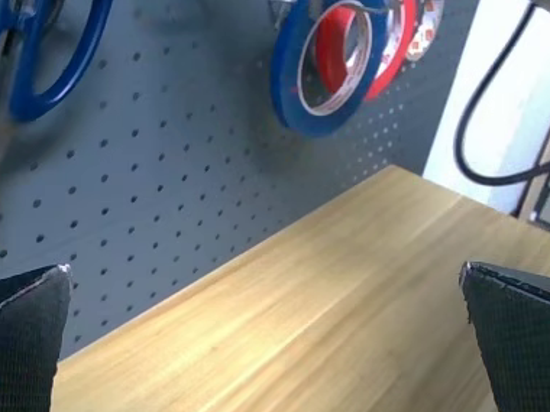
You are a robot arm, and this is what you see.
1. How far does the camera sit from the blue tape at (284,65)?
38.0 cm
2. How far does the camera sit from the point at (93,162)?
33.2 cm
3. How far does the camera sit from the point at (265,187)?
51.0 cm
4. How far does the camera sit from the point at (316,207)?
61.9 cm
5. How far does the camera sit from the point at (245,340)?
44.0 cm
